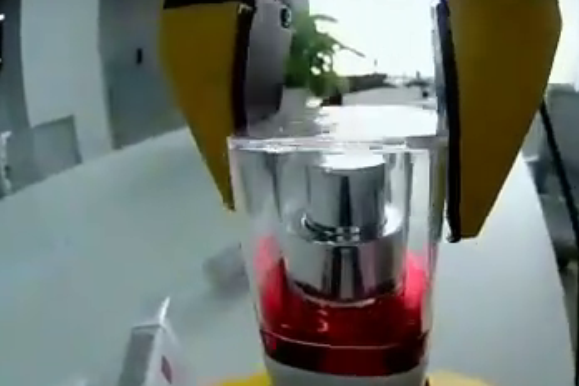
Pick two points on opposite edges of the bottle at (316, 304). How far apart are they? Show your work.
Physical size ≈ 3.5 cm
Endpoints: (255, 304), (428, 304)
Apparent size = 428 - 255 = 173 px
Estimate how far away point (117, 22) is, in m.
2.309
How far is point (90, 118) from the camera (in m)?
2.039
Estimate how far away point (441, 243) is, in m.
0.352
